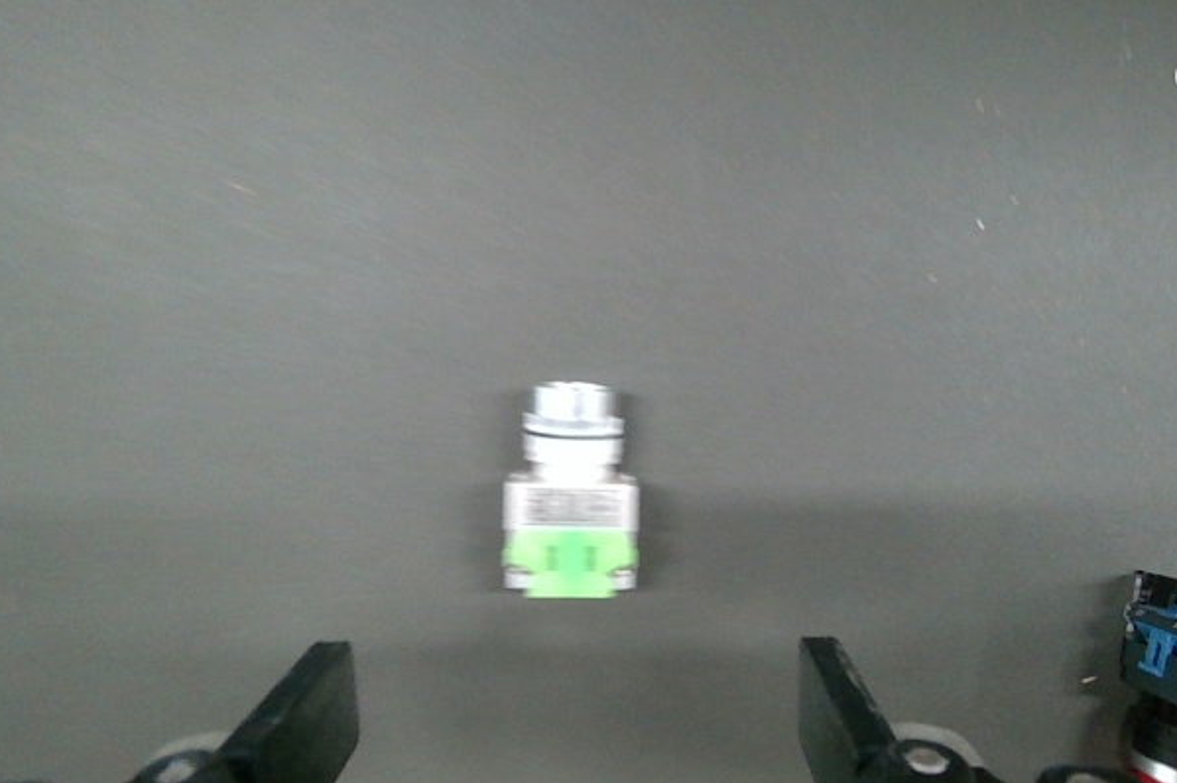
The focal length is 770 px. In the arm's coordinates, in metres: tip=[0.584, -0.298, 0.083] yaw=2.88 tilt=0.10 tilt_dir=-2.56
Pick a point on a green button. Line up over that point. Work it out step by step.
Green button: at (571, 514)
Where the gripper would land: (579, 603)
Error right in the image ≈ -0.002 m
Error up in the image ≈ 0.027 m
Image right, in the arm's axes = (cos(yaw), sin(yaw)) = (cos(2.88), sin(2.88)) = (-0.966, 0.259)
Image up, in the arm's axes = (-sin(yaw), cos(yaw)) = (-0.259, -0.966)
Move = error right × image right + error up × image up = -0.002 × (-0.966, 0.259) + 0.027 × (-0.259, -0.966) = (-0.005, -0.027) m
Goal = tip + move = (0.584, -0.298) + (-0.005, -0.027) = (0.579, -0.325) m
Distance to move = √((-0.005)² + (-0.027)²) = 0.027 m
Lined up to begin with (within 0.02 m)? 0.027 ≥ 0.02, so no
